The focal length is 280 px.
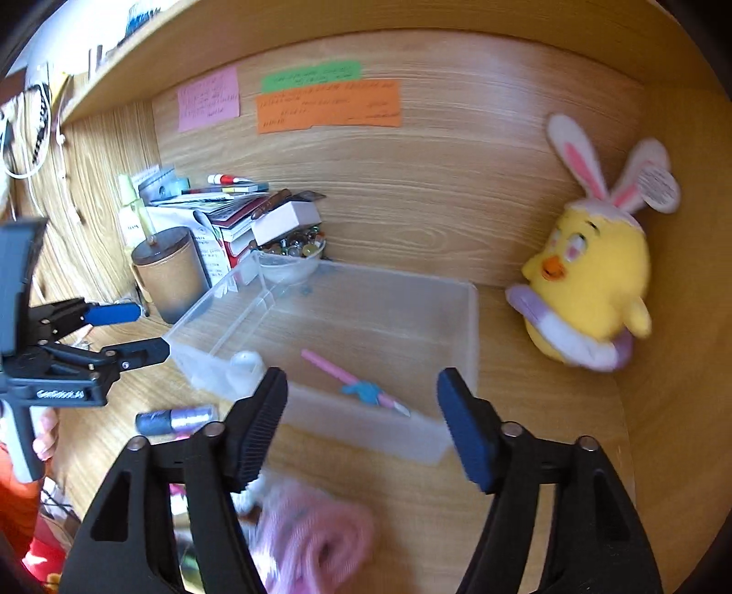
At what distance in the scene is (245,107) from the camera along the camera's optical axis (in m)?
0.321

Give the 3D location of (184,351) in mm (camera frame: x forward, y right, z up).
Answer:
(204, -148, -40)

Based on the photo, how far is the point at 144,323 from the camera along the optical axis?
1.129 ft

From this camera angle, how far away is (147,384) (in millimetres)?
258

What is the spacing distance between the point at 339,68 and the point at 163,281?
1.136 ft

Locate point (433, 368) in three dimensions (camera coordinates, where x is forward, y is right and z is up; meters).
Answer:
(0.279, 0.074, -0.066)

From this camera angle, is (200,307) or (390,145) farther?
(390,145)

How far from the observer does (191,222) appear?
312mm

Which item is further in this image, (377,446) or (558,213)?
(558,213)

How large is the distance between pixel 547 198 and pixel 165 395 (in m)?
0.513

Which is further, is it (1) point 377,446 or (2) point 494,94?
(2) point 494,94

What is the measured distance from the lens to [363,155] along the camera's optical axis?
33.2 centimetres

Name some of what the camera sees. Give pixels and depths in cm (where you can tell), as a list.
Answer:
- pink cloth (311, 540): 11.8 cm
- purple bottle (176, 420): 20.5 cm
- yellow plush chick (589, 278): 19.4 cm
- white tape roll (244, 365)
- clear plastic bin (374, 424)
- brown lidded mug (167, 269): 28.6 cm

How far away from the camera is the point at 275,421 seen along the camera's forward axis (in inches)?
3.68

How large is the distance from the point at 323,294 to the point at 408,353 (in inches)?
4.72

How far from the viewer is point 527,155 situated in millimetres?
263

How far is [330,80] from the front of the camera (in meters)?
0.275

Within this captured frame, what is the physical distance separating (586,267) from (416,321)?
0.193 metres
